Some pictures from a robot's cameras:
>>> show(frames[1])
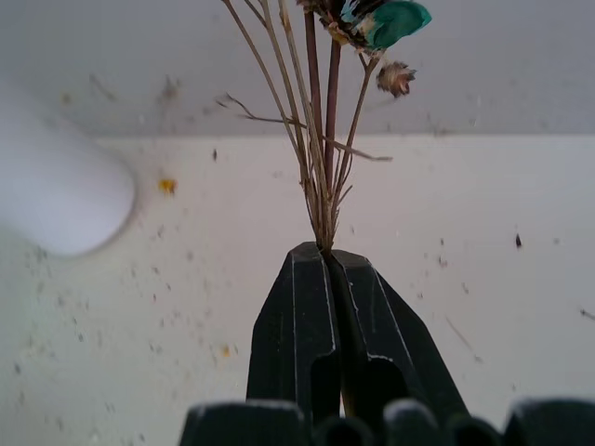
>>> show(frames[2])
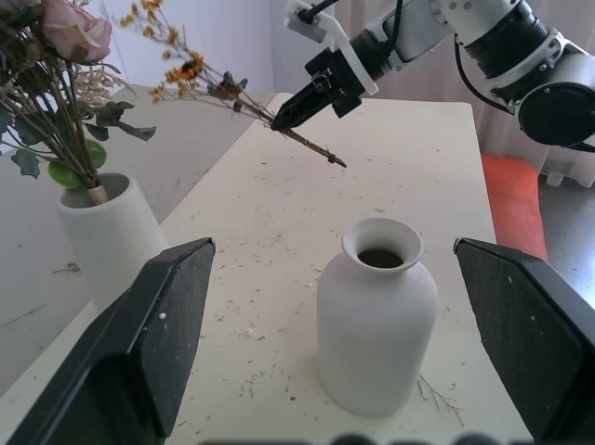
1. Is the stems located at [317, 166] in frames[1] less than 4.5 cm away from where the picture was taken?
no
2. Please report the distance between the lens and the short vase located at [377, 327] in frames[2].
20.7 cm
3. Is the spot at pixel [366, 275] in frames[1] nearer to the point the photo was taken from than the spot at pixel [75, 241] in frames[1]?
yes
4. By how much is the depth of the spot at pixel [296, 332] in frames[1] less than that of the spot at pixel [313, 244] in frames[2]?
34.6 cm
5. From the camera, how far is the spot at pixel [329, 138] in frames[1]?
10.2 cm
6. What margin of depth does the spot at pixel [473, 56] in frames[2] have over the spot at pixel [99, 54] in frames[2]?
8.5 cm
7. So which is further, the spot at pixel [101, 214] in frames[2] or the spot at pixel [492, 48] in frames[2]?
the spot at pixel [492, 48] in frames[2]
